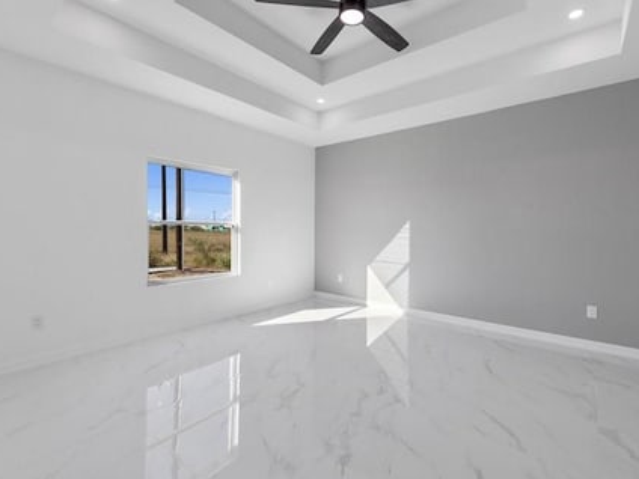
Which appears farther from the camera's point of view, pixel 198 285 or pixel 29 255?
pixel 198 285

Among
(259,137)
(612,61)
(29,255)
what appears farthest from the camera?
(259,137)

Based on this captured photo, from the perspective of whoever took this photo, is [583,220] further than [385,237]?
No

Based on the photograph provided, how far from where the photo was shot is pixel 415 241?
174 inches

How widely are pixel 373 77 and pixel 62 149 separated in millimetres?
2946

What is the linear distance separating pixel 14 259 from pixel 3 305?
1.15 feet

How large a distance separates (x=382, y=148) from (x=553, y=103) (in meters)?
2.12

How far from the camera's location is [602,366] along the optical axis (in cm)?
272

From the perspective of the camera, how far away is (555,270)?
10.8 feet

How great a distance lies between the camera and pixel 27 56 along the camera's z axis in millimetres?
2966

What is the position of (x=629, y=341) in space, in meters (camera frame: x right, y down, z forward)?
(2.84, 0.92, 2.88)

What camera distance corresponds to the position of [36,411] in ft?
7.85

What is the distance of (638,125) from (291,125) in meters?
3.66

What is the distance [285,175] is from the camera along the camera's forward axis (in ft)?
16.9

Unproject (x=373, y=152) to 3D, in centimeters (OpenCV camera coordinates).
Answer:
(81, -127, 482)

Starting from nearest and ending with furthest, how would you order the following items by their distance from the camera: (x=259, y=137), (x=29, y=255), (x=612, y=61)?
(x=612, y=61)
(x=29, y=255)
(x=259, y=137)

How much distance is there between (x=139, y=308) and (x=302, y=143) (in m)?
3.12

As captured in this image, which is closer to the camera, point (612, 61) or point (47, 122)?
point (612, 61)

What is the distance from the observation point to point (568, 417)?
79.2 inches

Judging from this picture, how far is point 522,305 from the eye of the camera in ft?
11.6

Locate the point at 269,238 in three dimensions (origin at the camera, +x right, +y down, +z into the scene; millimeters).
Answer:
(-677, -33, 5009)

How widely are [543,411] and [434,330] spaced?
1.74 m

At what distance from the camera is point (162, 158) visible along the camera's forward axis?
3.83 meters
